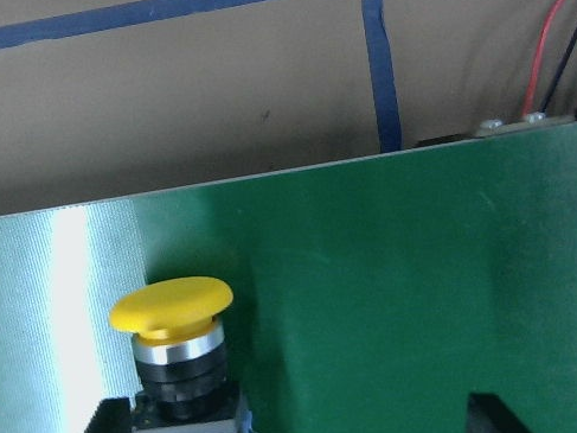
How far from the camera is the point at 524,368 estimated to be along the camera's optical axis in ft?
0.639

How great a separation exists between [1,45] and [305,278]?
0.186 metres

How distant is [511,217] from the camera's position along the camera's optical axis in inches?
7.51

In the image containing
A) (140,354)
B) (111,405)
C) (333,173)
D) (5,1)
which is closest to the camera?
(111,405)

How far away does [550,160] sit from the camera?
0.619 ft

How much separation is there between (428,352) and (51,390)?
5.32 inches

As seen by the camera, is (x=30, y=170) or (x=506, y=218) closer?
(x=506, y=218)

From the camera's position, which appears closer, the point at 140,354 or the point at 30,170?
the point at 140,354

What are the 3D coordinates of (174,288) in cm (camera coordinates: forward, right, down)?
(18.1, -3.8, 2.4)

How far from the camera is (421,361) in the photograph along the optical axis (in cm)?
19.5

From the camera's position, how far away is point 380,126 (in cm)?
25.7

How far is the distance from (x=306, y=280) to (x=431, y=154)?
6.0 cm

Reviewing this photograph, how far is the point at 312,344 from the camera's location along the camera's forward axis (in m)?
0.194

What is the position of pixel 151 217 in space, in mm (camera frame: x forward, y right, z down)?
(190, -48, 0)

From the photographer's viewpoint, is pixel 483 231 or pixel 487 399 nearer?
pixel 487 399

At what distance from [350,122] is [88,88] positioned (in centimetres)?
12.4

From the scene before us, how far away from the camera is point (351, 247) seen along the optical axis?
0.628ft

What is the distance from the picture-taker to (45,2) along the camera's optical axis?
0.826ft

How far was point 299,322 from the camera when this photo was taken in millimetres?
194

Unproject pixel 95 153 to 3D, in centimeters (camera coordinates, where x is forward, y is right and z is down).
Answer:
(25.8, -9.2, -3.0)

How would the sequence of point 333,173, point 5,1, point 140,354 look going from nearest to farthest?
point 140,354
point 333,173
point 5,1

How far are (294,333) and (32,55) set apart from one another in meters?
0.181

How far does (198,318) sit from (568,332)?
0.126 m
